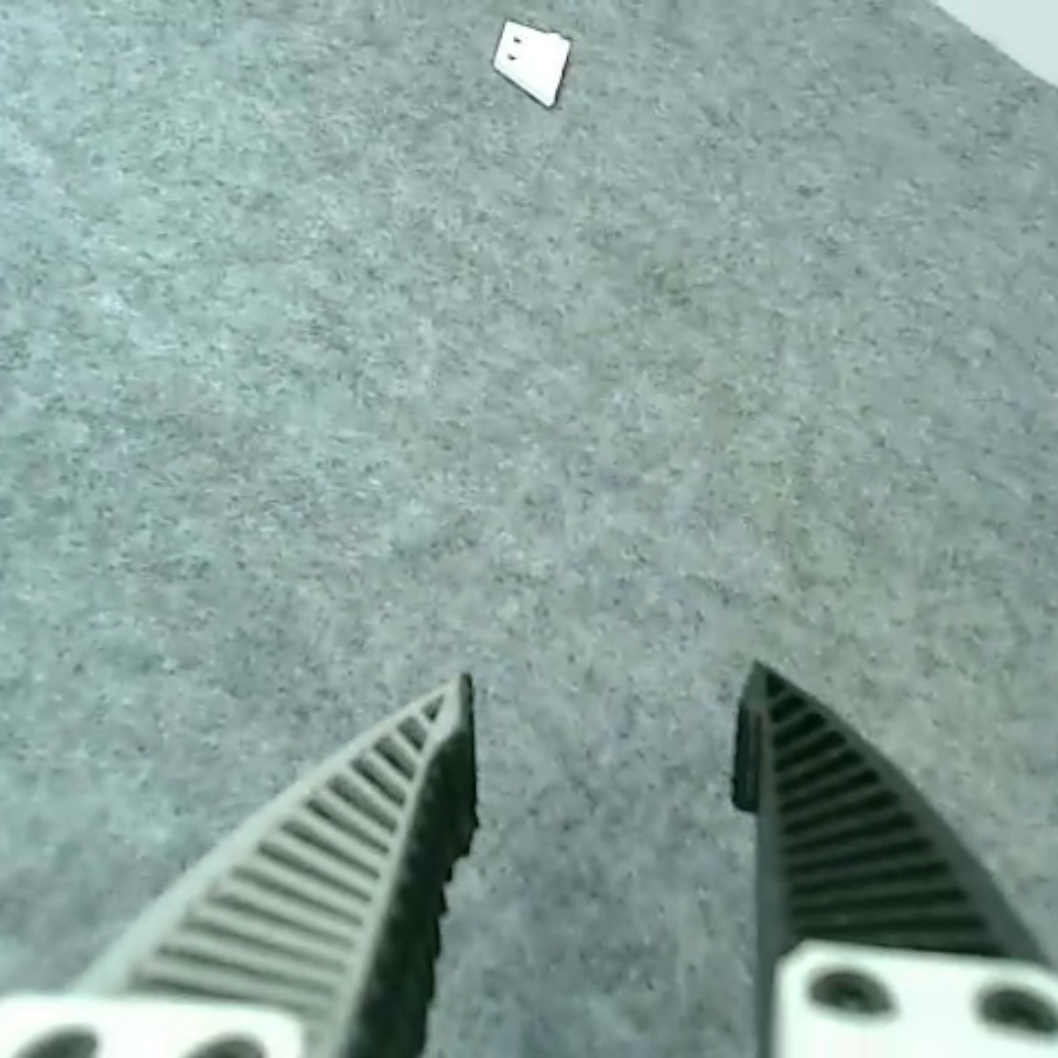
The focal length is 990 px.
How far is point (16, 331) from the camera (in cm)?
21.2
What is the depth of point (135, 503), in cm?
20.2
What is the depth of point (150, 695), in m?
0.186
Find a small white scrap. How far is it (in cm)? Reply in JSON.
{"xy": [532, 60], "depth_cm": 29.2}
